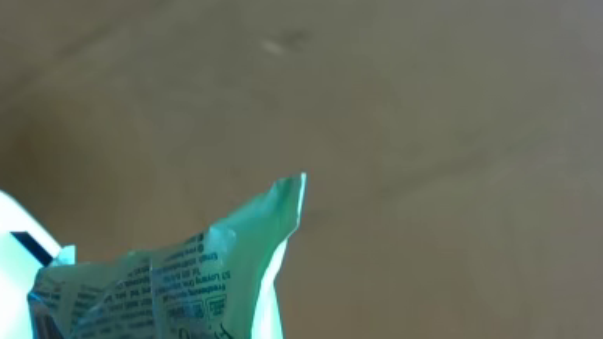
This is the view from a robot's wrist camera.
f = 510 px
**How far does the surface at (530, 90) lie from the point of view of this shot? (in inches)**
10.0 inches

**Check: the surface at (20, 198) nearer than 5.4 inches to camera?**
No

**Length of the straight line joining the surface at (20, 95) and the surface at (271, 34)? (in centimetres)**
15.2 centimetres

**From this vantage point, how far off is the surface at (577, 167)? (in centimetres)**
27.4 centimetres

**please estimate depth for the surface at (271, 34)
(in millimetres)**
250 millimetres

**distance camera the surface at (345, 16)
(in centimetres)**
24.3 centimetres

